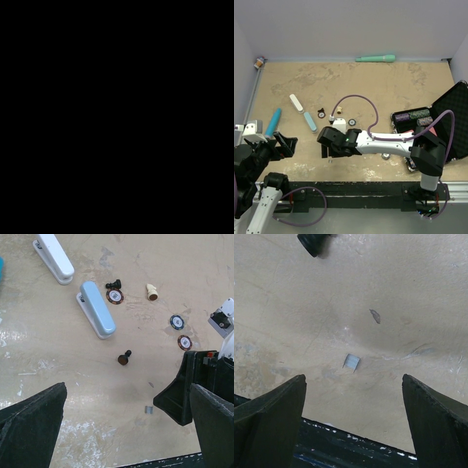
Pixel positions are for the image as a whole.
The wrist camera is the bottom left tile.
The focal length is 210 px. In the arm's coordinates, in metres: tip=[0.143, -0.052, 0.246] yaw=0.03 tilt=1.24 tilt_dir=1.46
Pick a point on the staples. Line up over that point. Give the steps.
Staples: pixel (149, 410)
Going straight down, the gripper lands at: (76, 414)
Offset right in the picture ≈ 0.136 m
Offset up in the picture ≈ 0.013 m
Picture right, in the arm's axes = (cos(yaw), sin(yaw)) = (cos(0.03), sin(0.03)) = (1.000, 0.030)
Picture up, in the arm's axes = (-sin(yaw), cos(yaw)) = (-0.030, 1.000)
Move = offset right × picture right + offset up × picture up = 0.136 × (1.000, 0.030) + 0.013 × (-0.030, 1.000) = (0.136, 0.017) m
New position = tip + move = (0.143, -0.052) + (0.136, 0.017) = (0.279, -0.035) m
Length of the move = √(0.136² + 0.017²) = 0.137 m
Lined up to begin with (within 0.02 m)? 0.137 ≥ 0.02, so no
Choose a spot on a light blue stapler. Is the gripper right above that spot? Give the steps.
Light blue stapler: pixel (97, 309)
Going straight down, the gripper lands at: (76, 414)
Offset right in the picture ≈ 0.009 m
Offset up in the picture ≈ 0.179 m
Picture right, in the arm's axes = (cos(yaw), sin(yaw)) = (cos(0.03), sin(0.03)) = (1.000, 0.030)
Picture up, in the arm's axes = (-sin(yaw), cos(yaw)) = (-0.030, 1.000)
Move = offset right × picture right + offset up × picture up = 0.009 × (1.000, 0.030) + 0.179 × (-0.030, 1.000) = (0.004, 0.179) m
New position = tip + move = (0.143, -0.052) + (0.004, 0.179) = (0.147, 0.127) m
Length of the move = √(0.004² + 0.179²) = 0.179 m
Lined up (within 0.02 m)? 0.179 ≥ 0.02, so no
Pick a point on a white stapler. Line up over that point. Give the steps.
White stapler: pixel (53, 257)
Going straight down, the gripper lands at: (76, 414)
Offset right in the picture ≈ -0.078 m
Offset up in the picture ≈ 0.266 m
Picture right, in the arm's axes = (cos(yaw), sin(yaw)) = (cos(0.03), sin(0.03)) = (1.000, 0.030)
Picture up, in the arm's axes = (-sin(yaw), cos(yaw)) = (-0.030, 1.000)
Move = offset right × picture right + offset up × picture up = -0.078 × (1.000, 0.030) + 0.266 × (-0.030, 1.000) = (-0.086, 0.264) m
New position = tip + move = (0.143, -0.052) + (-0.086, 0.264) = (0.057, 0.212) m
Length of the move = √((-0.086)² + 0.264²) = 0.278 m
Lined up to begin with (within 0.02 m)? 0.278 ≥ 0.02, so no
